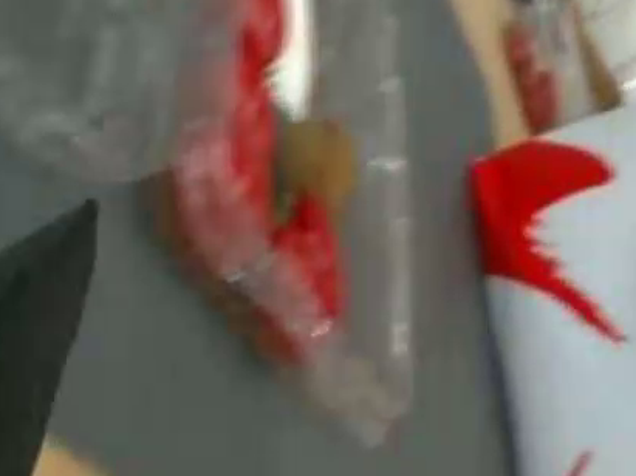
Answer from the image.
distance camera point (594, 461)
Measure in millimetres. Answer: 379 millimetres.
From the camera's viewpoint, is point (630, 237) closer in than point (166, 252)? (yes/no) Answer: No.
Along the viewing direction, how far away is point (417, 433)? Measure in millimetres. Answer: 319 millimetres.
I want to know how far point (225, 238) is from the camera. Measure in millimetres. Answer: 175 millimetres.
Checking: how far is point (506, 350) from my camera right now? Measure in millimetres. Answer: 438 millimetres.
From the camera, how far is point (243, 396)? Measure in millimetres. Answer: 211 millimetres.
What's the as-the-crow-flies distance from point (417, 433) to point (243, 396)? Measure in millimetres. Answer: 129 millimetres.
